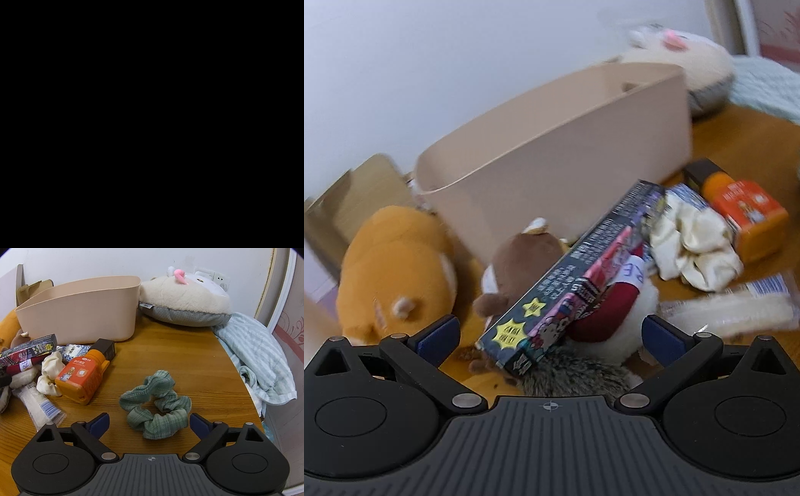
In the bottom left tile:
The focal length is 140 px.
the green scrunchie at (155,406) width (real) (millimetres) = 70
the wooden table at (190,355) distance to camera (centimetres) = 27.8
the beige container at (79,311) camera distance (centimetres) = 20.3
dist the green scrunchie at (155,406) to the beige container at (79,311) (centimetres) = 20.4
